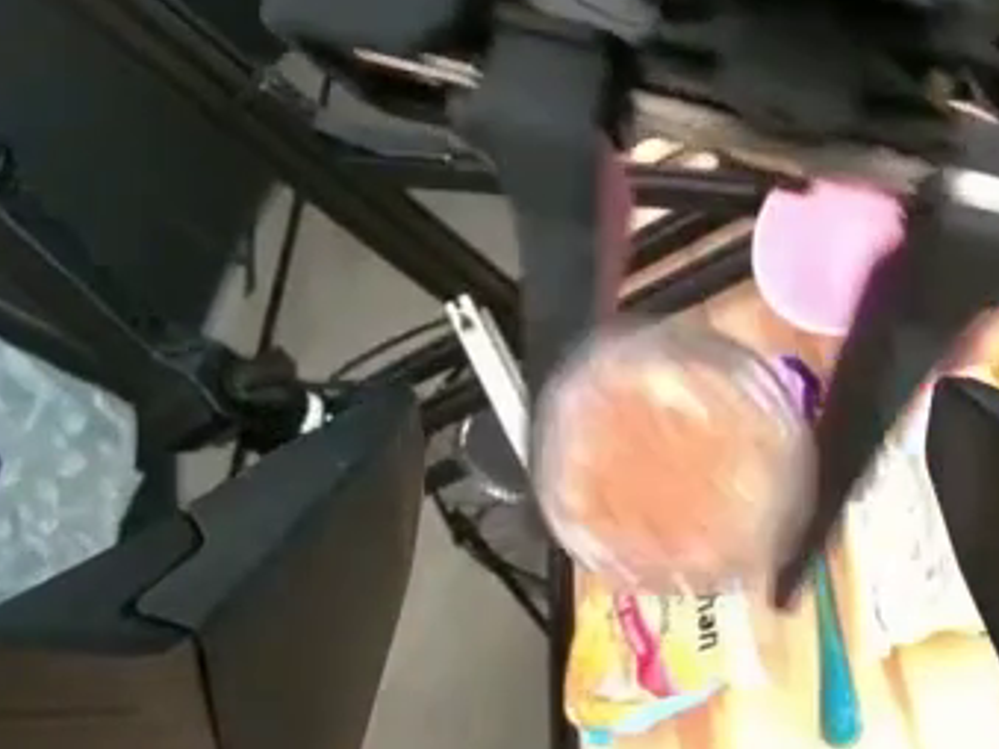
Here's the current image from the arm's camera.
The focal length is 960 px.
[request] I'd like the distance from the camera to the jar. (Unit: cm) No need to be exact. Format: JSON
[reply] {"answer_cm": 13}
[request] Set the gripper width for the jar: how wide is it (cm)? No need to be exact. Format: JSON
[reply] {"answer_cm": 4}
